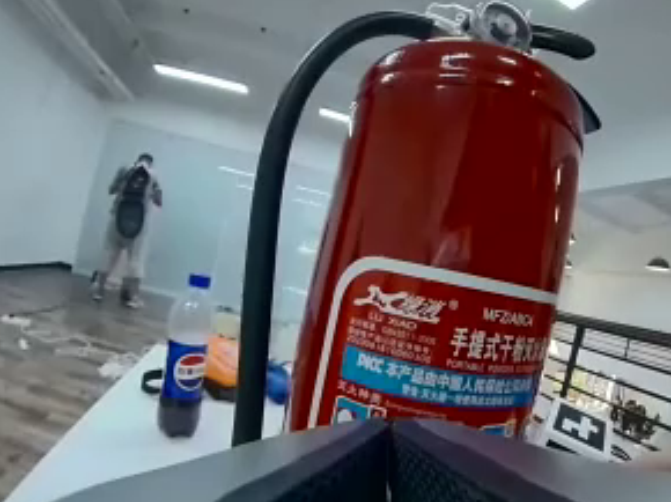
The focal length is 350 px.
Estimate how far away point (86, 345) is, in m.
2.11
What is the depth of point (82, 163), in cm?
391.6
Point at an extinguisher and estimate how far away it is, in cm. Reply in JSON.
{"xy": [426, 318], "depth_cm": 12.4}
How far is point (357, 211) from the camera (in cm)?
14.4
